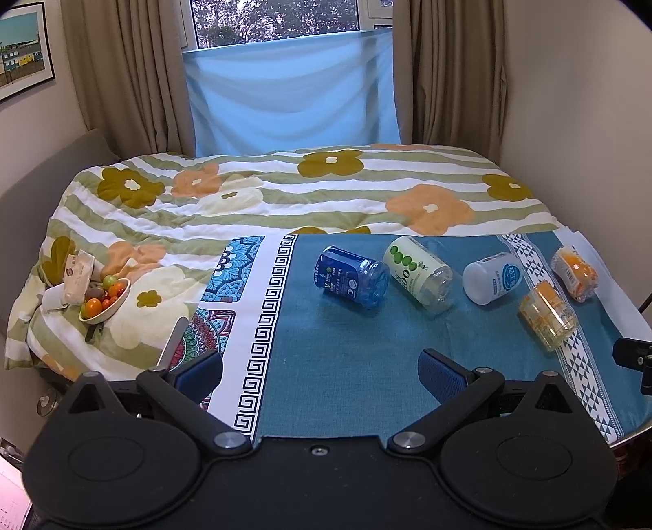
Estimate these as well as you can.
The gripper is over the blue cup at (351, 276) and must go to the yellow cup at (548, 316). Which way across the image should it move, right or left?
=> Right.
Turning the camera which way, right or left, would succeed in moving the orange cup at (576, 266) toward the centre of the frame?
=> Right.
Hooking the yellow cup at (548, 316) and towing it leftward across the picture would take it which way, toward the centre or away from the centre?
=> Toward the centre.
